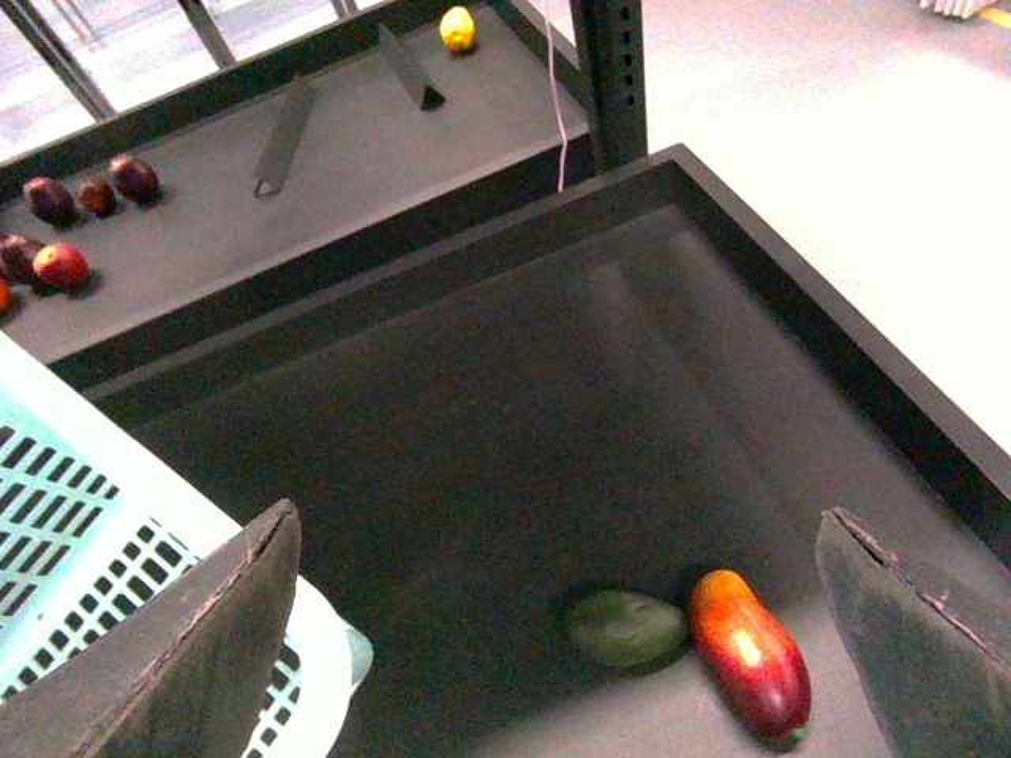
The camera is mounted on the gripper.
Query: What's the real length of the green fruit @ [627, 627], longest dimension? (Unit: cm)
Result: approx. 10.1 cm
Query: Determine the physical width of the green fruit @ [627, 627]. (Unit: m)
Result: approx. 0.060 m
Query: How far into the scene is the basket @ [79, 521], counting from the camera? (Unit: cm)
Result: approx. 41.2 cm
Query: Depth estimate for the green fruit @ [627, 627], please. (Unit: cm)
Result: approx. 49.7 cm
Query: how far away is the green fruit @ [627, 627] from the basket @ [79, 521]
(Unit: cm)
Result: approx. 40.1 cm
